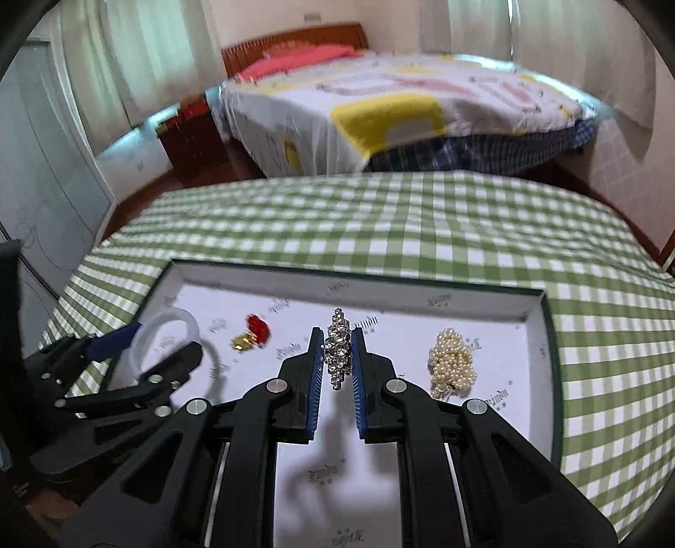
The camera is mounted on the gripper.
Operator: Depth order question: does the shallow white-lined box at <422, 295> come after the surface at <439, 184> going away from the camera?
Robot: no
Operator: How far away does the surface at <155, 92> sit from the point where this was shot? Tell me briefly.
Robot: Estimated at 1.318 m.
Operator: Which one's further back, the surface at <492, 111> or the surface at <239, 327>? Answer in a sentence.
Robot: I'd go with the surface at <492, 111>.
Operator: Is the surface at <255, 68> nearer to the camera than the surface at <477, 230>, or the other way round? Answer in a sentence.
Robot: The surface at <477, 230> is the nearer one.
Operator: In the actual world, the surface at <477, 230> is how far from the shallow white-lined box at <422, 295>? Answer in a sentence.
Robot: I'd say 0.118 m.
